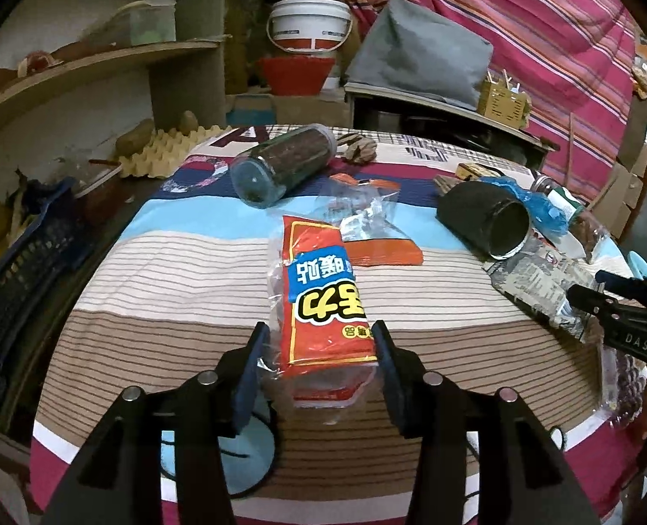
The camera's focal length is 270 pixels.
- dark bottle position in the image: (285, 166)
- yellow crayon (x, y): Not in frame.
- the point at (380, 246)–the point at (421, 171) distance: 20.1 cm.
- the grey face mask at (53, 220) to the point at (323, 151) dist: Not found.
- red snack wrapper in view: Yes.
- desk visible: Yes.
